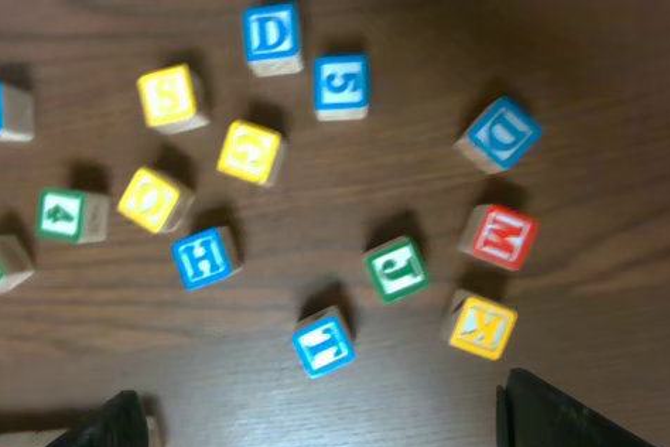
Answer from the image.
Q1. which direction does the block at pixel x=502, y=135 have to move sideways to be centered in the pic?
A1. left

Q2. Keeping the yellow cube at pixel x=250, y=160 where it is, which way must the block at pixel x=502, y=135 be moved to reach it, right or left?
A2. left

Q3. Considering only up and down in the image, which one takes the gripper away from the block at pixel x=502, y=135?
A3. down

